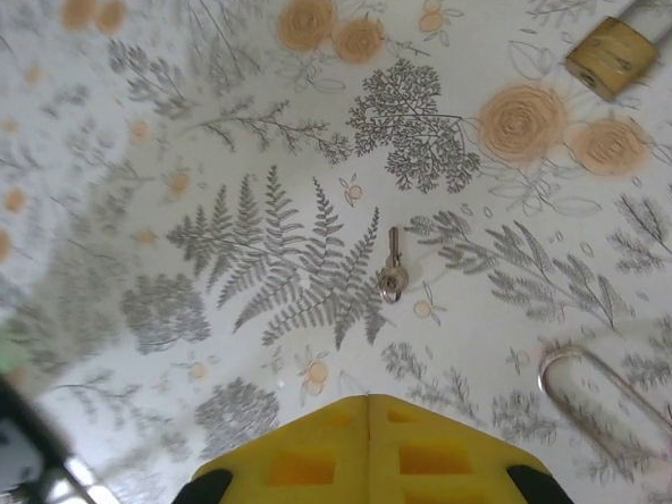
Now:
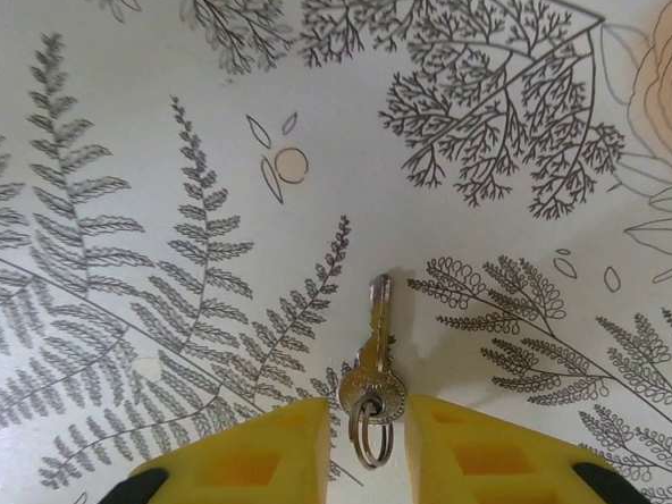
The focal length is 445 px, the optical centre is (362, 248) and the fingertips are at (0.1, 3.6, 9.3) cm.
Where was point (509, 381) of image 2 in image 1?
[453, 265]
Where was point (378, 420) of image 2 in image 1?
[395, 290]
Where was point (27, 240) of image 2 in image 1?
[262, 238]
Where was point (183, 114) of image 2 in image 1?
[316, 181]
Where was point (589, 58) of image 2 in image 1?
[459, 131]
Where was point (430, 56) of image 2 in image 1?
[401, 143]
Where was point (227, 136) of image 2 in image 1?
[332, 186]
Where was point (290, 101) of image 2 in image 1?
[353, 170]
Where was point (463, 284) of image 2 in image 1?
[426, 225]
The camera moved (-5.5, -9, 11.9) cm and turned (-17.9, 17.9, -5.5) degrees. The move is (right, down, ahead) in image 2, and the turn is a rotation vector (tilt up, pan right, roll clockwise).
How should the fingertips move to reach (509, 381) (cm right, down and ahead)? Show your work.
Match in image 1: (453, 265)
Lens distortion: small
Without the rotation = (453, 265) rotated by (17.9, -17.9, 5.5) degrees = (317, 125)
Shift in y = 125 - 381 = -256 px
Pixels from centre = 125 - 248 = -123 px
Depth = (focal length * move down - pixels from centre * move ahead) / shift = (445 * (-9) - (-123) * 11.9) / (-256) = (-4005 - (-1463.7)) / (-256) = -2541.3 / (-256) = 9.9 cm
Right of the camera = (x - centre x) * depth / focal length = (509 - 362) * 9.9 / 445 = 3.3 cm
Down from the camera = (y - centre y) * depth / focal length = (381 - 248) * 9.9 / 445 = 3.0 cm
Offset = (right, down, depth) - fingertips = (3.3, 3.0, 9.9) - (0.1, 3.6, 9.3) = (3.2, -0.6, 0.6) cm
Is that point where the fingertips would close? maybe
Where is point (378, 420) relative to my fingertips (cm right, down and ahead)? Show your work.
Match in image 1: (395, 290)
Lens distortion: small
Without the rotation = (395, 290) rotated by (17.9, -17.9, 5.5) degrees = (255, 144)
Shift in y = 144 - 420 = -276 px
Pixels from centre = 144 - 248 = -104 px
Depth = (focal length * move down - pixels from centre * move ahead) / shift = (445 * (-9) - (-104) * 11.9) / (-276) = (-4005 - (-1237.6)) / (-276) = -2767.4 / (-276) = 10.0 cm
Right of the camera = (x - centre x) * depth / focal length = (378 - 362) * 10.0 / 445 = 0.4 cm
Down from the camera = (y - centre y) * depth / focal length = (420 - 248) * 10.0 / 445 = 3.9 cm
Offset = (right, down, depth) - fingertips = (0.4, 3.9, 10.0) - (0.1, 3.6, 9.3) = (0.3, 0.3, 0.7) cm
Is that point where the fingertips would close? yes
